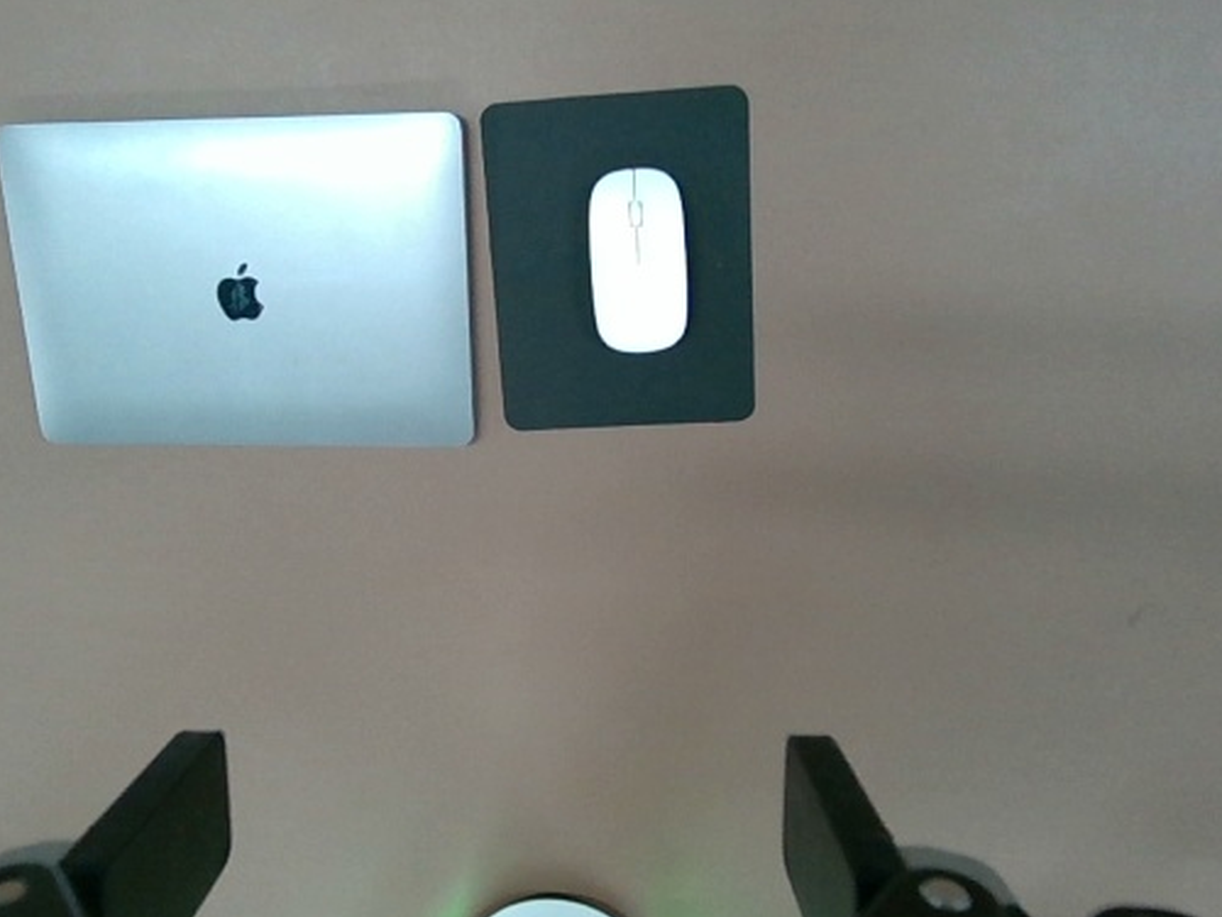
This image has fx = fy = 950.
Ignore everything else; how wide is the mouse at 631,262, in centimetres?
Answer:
6.0
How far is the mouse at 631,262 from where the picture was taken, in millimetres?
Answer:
581
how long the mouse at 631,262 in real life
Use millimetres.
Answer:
114
